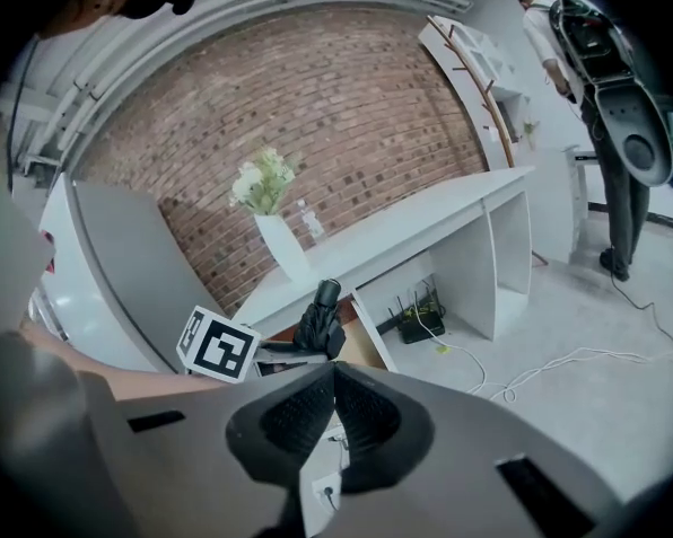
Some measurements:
Operator: Next: the umbrella at (321, 320) or the spot at (408, 166), which is closer to the camera?
Robot: The umbrella at (321, 320)
Operator: distance from camera to the spot at (328, 414)?
Robot: ~9 centimeters
Operator: For my depth test, please say which of the spot at (316, 347) and the spot at (421, 290) is the farther object.
Robot: The spot at (421, 290)
Operator: Who is nearer to the camera, the spot at (354, 353) or the spot at (204, 240)?
Robot: The spot at (354, 353)
Operator: Please determine how far apart the umbrella at (321, 320) and the spot at (408, 166) are.
Robot: ~105 centimeters
